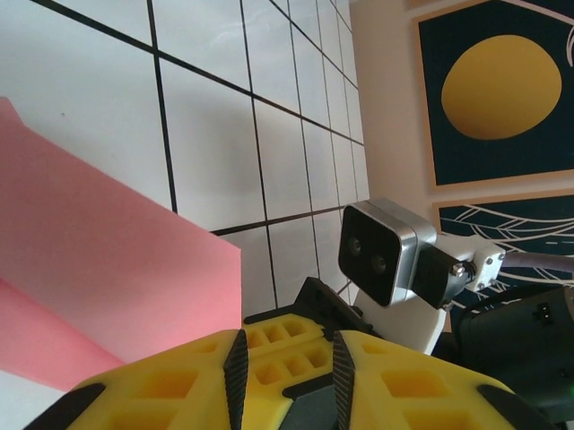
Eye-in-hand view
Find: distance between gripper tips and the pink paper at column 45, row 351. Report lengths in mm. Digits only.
87
